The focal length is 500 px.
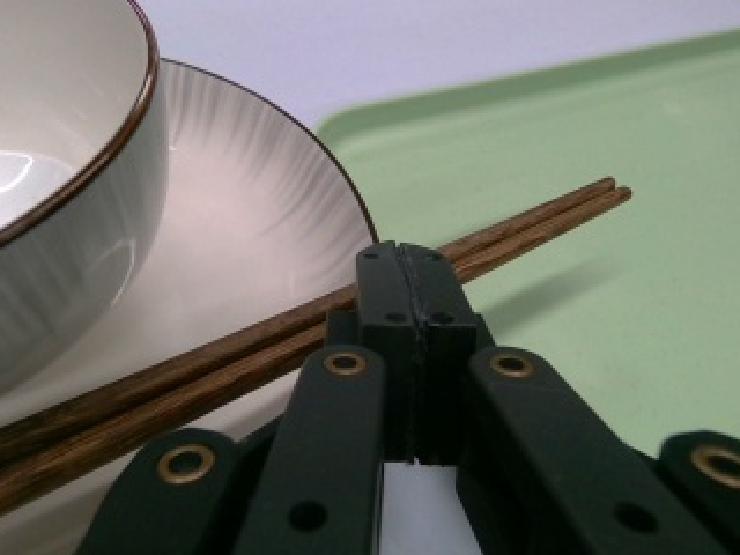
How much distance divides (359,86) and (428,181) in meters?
0.07

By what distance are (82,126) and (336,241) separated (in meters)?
0.07

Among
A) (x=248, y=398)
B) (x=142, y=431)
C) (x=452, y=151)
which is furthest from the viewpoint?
(x=452, y=151)

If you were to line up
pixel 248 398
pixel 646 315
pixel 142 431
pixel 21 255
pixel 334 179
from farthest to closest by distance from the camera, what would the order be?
pixel 646 315, pixel 334 179, pixel 248 398, pixel 142 431, pixel 21 255

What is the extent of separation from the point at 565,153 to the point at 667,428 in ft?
0.38

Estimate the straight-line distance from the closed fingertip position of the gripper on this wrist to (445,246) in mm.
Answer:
66

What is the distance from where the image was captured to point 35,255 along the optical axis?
6.7 cm

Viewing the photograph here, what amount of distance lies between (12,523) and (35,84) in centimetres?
10.6

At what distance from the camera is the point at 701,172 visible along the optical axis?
0.716ft

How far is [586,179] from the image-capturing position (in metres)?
0.20

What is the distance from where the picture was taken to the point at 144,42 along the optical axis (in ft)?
0.31

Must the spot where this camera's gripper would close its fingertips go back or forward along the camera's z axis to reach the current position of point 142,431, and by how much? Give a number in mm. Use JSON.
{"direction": "back", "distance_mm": 26}

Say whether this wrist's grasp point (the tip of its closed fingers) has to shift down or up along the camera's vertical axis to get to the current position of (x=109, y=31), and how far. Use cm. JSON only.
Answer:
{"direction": "up", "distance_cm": 5.7}

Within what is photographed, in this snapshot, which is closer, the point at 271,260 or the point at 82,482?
the point at 82,482

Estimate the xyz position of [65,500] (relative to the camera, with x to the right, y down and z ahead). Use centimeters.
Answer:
(-6.8, 5.0, 10.9)

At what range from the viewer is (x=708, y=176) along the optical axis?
0.713 feet

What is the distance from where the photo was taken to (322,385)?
6.9cm

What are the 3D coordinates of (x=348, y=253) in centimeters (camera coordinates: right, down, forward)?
(-0.6, -0.7, 13.4)

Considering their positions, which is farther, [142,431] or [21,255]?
[142,431]

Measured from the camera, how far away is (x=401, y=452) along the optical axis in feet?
0.27

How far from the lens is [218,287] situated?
0.476 feet

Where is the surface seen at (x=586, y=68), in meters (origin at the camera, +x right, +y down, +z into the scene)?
(0.101, -0.098, 0.240)

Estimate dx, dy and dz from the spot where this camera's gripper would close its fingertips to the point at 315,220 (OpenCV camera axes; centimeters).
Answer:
(-2.1, -1.9, 3.5)

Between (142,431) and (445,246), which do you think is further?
(445,246)

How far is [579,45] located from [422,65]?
9.8 cm

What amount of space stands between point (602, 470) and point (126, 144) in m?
0.08

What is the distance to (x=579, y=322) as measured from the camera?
16.2 centimetres
